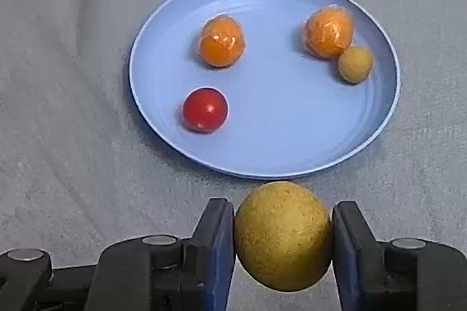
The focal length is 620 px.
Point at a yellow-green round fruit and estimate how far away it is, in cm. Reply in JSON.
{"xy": [283, 228], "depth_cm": 13.1}
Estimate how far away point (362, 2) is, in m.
0.546
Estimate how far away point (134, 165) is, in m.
0.408
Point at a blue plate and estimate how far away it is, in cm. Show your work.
Pixel: (296, 120)
Endpoints: (129, 76), (398, 76)
Size in the image = 398 − 129 = 269 px
Physical size ≈ 20.1 cm
Distance from the camera = focal length × physical size / size in the image = 620 × 20.1 / 269 = 46.3 cm
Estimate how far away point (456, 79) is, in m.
0.491
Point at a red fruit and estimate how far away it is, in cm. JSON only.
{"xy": [205, 112], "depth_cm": 42.3}
